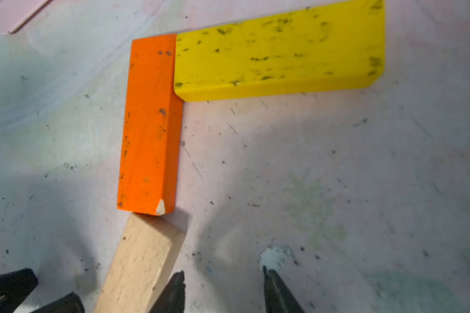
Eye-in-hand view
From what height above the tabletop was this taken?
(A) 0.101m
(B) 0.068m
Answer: (A)
